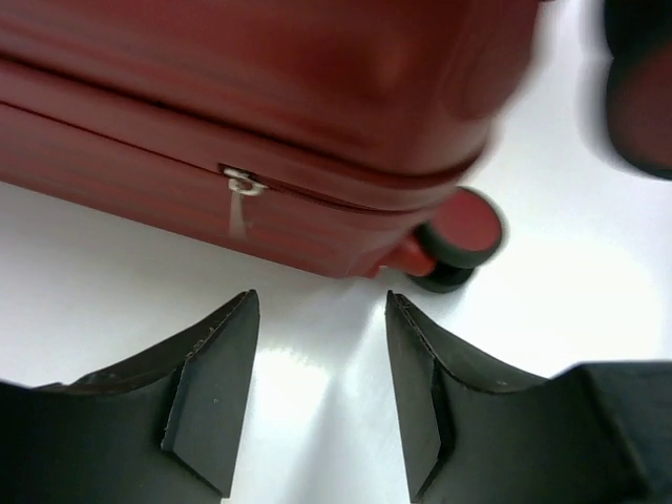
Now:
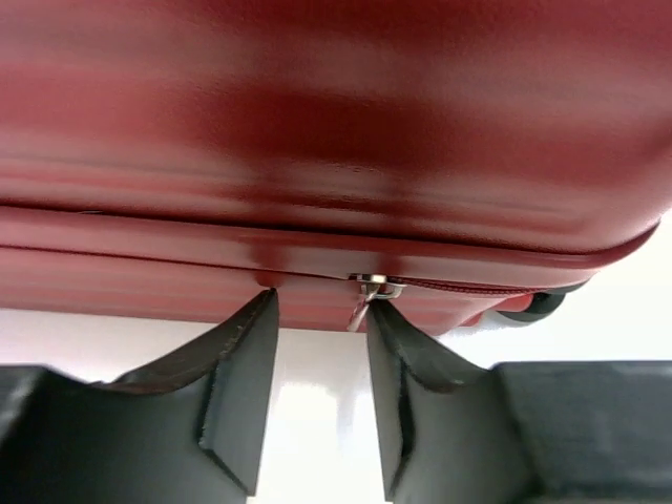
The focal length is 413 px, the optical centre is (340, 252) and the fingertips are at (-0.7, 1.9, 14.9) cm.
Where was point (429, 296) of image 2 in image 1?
[307, 219]
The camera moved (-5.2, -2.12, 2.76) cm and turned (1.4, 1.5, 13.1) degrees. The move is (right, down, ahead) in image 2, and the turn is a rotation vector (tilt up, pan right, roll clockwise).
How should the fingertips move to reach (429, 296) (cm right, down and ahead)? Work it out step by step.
Match in image 1: (307, 219)
Lens distortion: small
With the camera's turn undone = (307, 219) rotated by (-1.4, -1.5, -13.1) degrees = (291, 239)
Shift in x = 291 - 429 = -138 px
Pixels from centre = 291 - 340 = -49 px
Depth = (focal length × move right - pixels from centre × move ahead) / shift = (413 × (-5.2) - (-49) × 2.76) / (-138) = (-2147.6 - (-135.24)) / (-138) = -2012.36 / (-138) = 14.6 cm
Right of the camera = (x - centre x) × depth / focal length = (429 - 340) × 14.6 / 413 = 3.1 cm
Down from the camera = (y - centre y) × depth / focal length = (296 - 252) × 14.6 / 413 = 1.6 cm
From the fingertips = (right, down, depth) - fingertips = (3.1, 1.6, 14.6) - (-0.7, 1.9, 14.9) = (3.8, -0.3, -0.3) cm
Would closing now pinch that exact spot? maybe
